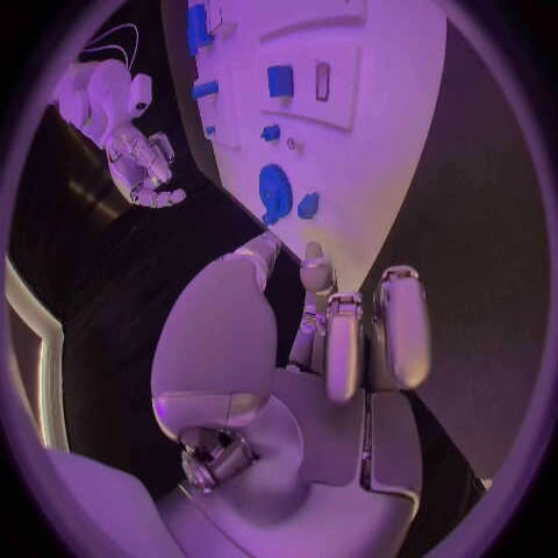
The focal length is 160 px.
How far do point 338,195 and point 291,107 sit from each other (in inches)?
3.35

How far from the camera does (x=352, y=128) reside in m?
0.09

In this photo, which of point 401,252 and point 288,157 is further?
point 288,157

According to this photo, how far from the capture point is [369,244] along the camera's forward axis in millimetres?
141

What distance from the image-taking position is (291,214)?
225 mm

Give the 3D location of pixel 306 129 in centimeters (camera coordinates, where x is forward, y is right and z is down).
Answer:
(12.6, 2.3, -11.6)

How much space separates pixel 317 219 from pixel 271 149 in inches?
3.85

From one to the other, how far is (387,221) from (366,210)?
0.068ft

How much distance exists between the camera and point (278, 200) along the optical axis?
206mm

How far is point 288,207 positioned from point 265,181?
0.04 metres

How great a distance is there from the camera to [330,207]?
0.526 ft

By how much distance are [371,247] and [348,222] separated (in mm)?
31

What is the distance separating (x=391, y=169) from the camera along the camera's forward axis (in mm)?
88

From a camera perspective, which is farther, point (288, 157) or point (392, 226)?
point (288, 157)

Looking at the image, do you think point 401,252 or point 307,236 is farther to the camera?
point 307,236

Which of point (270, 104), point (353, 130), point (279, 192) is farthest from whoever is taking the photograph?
point (279, 192)

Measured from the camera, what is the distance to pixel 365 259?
0.505 ft

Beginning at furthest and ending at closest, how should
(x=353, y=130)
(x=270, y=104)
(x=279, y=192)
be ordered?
(x=279, y=192)
(x=270, y=104)
(x=353, y=130)

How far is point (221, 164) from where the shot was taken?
33.6 cm

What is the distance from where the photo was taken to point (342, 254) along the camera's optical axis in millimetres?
181

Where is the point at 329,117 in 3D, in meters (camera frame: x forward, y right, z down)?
(0.099, 0.038, -0.104)

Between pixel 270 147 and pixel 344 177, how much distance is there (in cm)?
11.3

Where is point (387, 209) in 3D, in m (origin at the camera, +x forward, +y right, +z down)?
(0.108, 0.085, -0.045)
